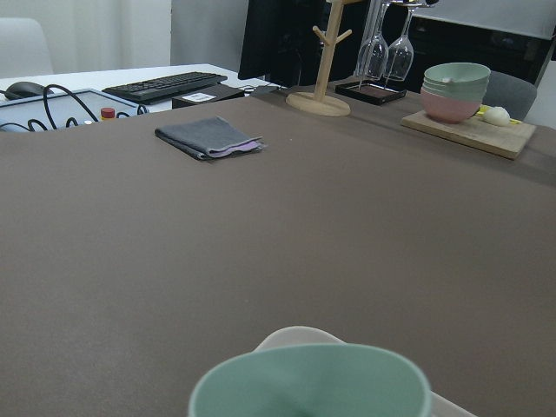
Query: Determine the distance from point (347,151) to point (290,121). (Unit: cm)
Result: Around 16.5 cm.
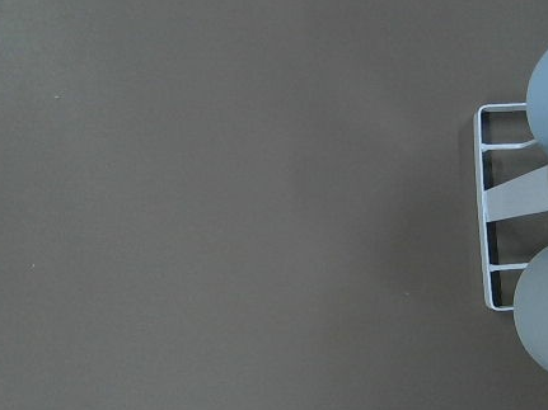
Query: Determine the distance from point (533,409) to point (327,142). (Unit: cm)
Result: Around 21.0 cm.
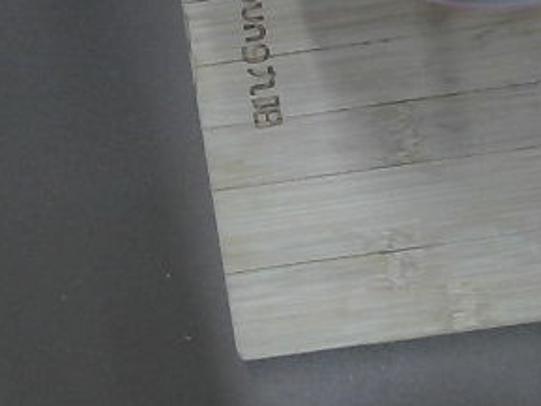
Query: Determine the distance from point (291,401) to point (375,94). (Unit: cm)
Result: Around 12.4 cm.
